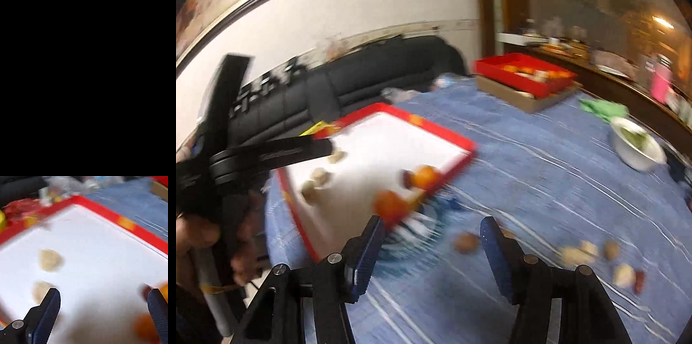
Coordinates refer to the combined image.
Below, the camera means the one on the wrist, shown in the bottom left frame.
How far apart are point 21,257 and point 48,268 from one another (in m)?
0.049

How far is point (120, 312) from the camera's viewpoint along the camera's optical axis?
0.200 m

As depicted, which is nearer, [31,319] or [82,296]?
[31,319]

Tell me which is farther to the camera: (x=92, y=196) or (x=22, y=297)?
(x=92, y=196)

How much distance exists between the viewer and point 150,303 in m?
0.104

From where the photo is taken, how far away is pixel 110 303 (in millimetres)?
207

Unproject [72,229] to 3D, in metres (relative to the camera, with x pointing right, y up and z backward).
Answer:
(-0.021, 0.055, -0.293)

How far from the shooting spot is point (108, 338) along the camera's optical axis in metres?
0.176

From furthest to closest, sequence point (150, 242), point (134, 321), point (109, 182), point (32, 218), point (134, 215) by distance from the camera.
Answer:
point (109, 182), point (134, 215), point (150, 242), point (32, 218), point (134, 321)

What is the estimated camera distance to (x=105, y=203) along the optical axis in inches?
14.83

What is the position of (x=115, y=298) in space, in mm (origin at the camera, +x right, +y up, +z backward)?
(42, -52, -213)

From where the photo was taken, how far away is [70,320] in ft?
0.614

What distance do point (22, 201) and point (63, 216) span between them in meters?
0.530

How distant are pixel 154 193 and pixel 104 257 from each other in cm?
34.7

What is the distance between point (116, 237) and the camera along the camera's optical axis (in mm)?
294

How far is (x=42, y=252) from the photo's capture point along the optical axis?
8.78 inches

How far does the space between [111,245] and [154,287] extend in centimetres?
10.3
